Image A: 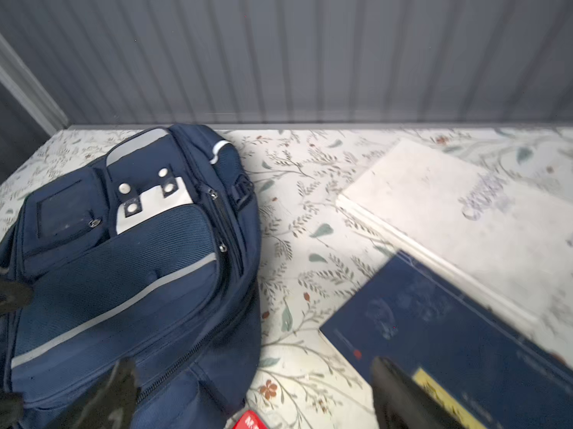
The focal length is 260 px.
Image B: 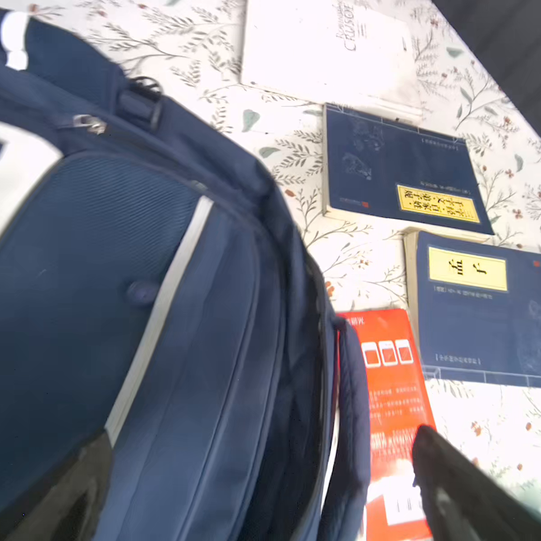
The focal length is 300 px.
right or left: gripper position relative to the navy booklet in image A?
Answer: Left.
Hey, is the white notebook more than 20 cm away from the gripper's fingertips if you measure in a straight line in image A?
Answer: Yes.
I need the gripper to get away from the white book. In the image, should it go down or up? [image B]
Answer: Down.
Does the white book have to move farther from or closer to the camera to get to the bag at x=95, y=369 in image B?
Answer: Closer.
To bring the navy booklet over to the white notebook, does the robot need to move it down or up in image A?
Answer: Up.
